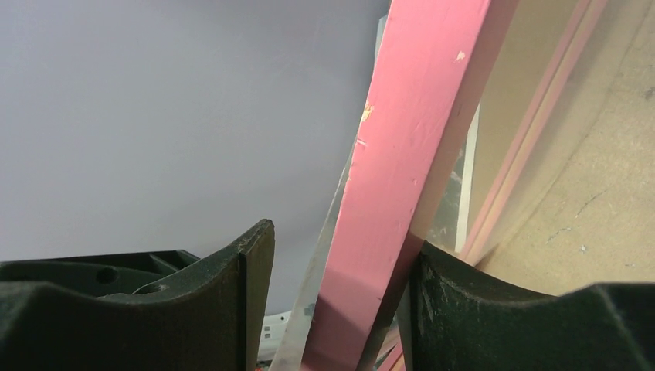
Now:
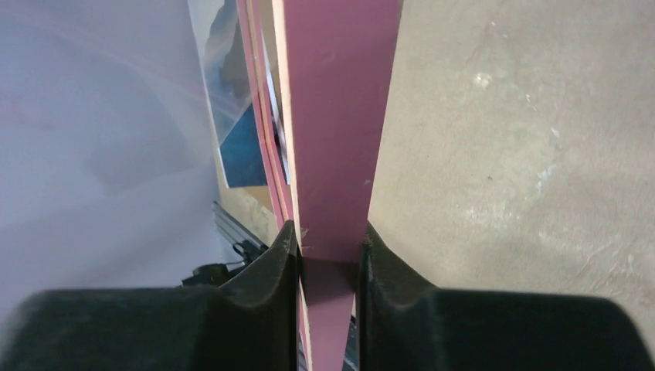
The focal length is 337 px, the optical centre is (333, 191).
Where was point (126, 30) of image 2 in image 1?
[316, 42]
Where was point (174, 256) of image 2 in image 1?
[285, 257]
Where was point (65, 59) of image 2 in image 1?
[259, 60]
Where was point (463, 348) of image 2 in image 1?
on the gripper
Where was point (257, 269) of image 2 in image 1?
on the gripper
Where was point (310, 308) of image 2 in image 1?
moved
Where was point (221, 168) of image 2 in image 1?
hidden
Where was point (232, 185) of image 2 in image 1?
hidden
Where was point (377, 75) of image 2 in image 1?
moved
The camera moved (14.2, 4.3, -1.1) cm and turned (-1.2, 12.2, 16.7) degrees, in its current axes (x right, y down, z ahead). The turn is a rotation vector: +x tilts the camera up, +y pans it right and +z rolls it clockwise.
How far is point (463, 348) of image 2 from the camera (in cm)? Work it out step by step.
Same point in image 1: it moves with the camera, so can't triangulate
Depth by eye: about 3.1 cm
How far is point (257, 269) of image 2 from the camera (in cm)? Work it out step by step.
Same point in image 1: it moves with the camera, so can't triangulate
Depth by eye: about 8.9 cm
